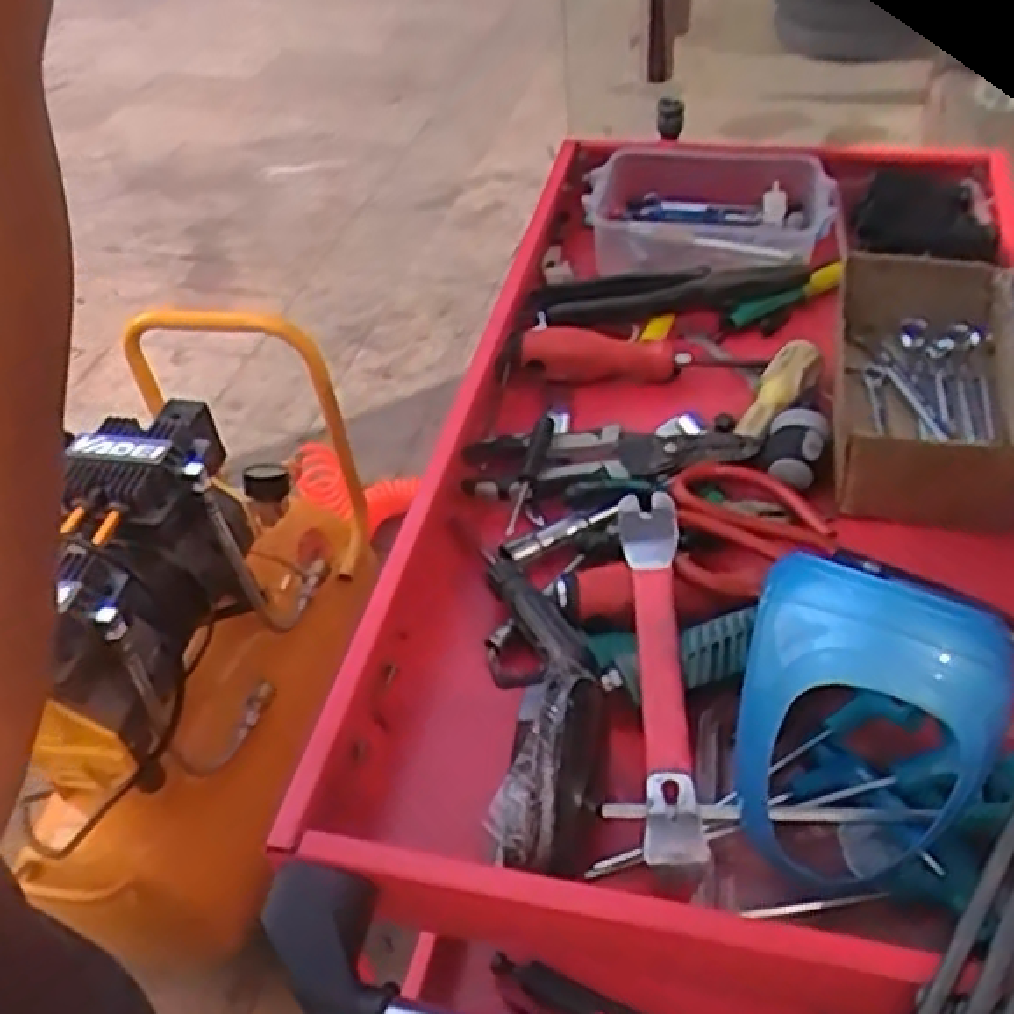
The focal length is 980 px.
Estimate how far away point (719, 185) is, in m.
0.77
